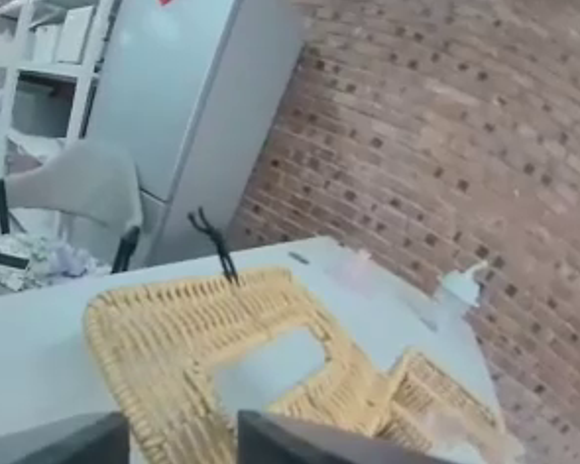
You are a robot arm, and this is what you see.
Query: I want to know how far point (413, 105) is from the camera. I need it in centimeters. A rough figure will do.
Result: That's 119 cm.
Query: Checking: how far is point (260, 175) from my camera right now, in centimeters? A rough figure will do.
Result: It's 143 cm away.
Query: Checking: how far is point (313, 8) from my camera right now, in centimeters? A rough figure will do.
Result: Roughly 128 cm.
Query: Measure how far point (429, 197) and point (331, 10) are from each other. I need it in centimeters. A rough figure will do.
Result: roughly 90 cm
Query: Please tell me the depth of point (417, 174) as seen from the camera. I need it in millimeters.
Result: The camera is 1209 mm from point (417, 174).
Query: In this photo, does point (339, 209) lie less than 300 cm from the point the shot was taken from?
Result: Yes.
